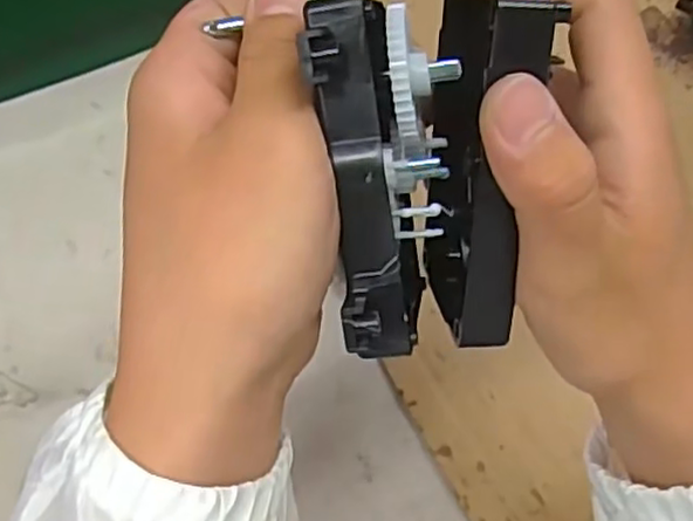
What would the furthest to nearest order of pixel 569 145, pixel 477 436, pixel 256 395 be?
pixel 477 436
pixel 256 395
pixel 569 145

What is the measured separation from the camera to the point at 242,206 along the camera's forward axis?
0.631 ft

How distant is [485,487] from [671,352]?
19.8 centimetres

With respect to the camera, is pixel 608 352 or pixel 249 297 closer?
pixel 249 297

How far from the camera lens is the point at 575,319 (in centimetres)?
21.4

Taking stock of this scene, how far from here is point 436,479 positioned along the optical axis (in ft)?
1.320

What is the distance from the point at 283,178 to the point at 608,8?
110mm

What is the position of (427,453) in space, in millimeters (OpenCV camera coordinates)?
(43, 101, 407)

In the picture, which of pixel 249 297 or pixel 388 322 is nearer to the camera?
pixel 249 297

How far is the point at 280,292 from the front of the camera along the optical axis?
0.645ft

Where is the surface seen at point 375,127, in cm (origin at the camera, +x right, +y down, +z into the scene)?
(0.8, -3.6, 20.6)

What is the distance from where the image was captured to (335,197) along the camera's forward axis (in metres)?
0.207

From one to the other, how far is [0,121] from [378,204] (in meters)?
0.302

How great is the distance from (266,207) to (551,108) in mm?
75

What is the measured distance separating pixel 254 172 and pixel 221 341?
4.3 cm

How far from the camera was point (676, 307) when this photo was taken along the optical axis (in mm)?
223

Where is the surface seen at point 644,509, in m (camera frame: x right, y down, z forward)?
(0.100, 0.083, 0.258)

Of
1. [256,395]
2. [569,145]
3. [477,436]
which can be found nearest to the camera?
[569,145]

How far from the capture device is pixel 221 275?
0.192 m

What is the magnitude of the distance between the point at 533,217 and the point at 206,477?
0.108 metres

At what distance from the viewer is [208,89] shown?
0.703 ft

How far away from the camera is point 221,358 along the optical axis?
19.5 cm

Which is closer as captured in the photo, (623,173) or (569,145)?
(569,145)
